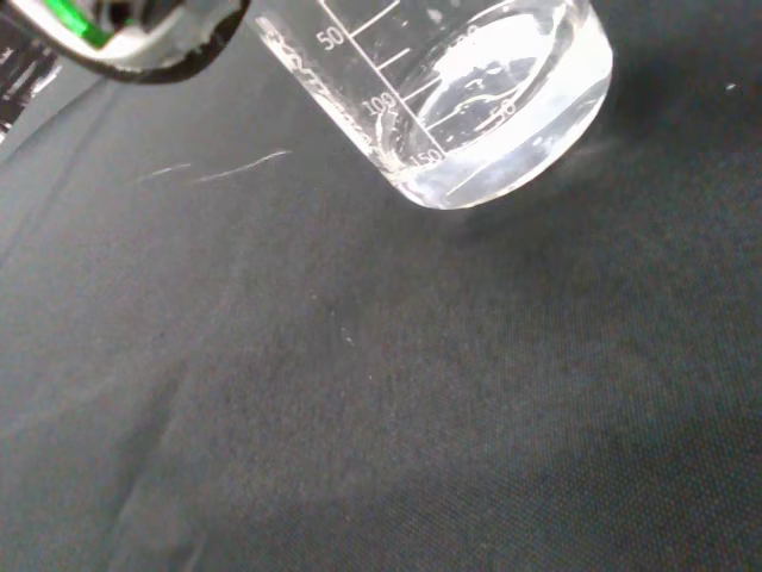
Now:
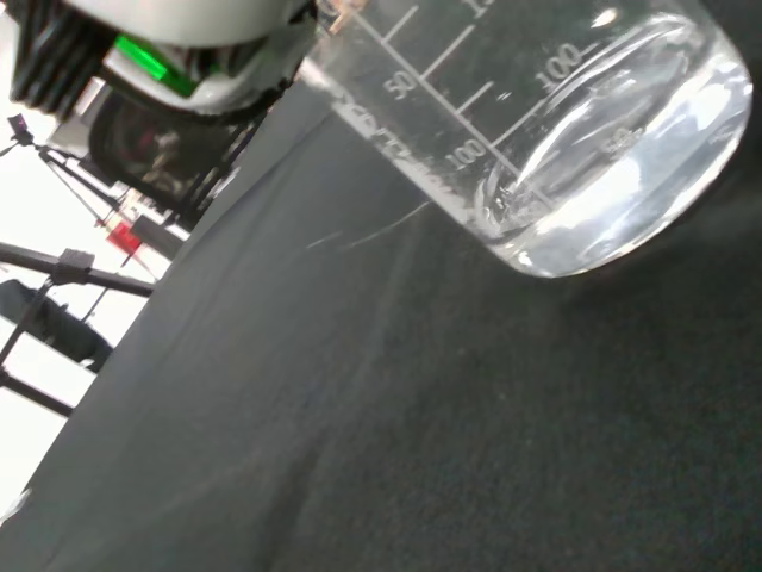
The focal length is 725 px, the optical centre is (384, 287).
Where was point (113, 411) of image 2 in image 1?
out of view
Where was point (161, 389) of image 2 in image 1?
out of view
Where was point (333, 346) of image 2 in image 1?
[189, 281]
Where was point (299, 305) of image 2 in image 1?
[148, 236]
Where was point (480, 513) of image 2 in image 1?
[328, 431]
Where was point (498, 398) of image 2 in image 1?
[345, 340]
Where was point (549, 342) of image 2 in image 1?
[388, 296]
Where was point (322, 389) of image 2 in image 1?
[179, 321]
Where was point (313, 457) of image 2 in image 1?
[174, 383]
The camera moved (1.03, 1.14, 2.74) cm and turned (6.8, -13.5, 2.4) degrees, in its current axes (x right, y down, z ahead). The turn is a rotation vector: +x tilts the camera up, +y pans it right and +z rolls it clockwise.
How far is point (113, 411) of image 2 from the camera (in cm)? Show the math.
Same point in image 1: out of view, so can't triangulate
Estimated depth: about 47.2 cm
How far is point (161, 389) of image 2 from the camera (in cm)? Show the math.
Same point in image 1: out of view, so can't triangulate
Estimated depth: about 40.6 cm
